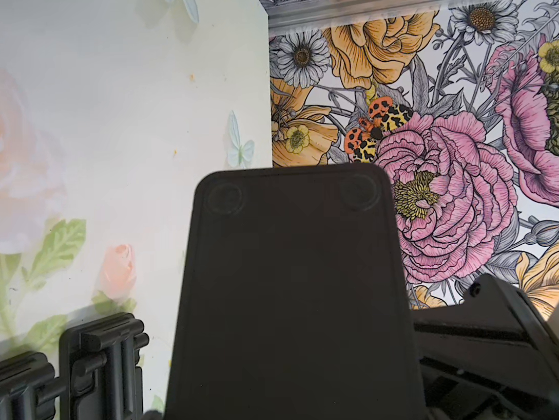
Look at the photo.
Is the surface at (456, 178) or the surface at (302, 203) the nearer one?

The surface at (302, 203)

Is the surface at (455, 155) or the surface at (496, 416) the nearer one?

The surface at (496, 416)

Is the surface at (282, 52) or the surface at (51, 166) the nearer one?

The surface at (51, 166)

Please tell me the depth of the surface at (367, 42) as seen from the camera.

29.5 inches

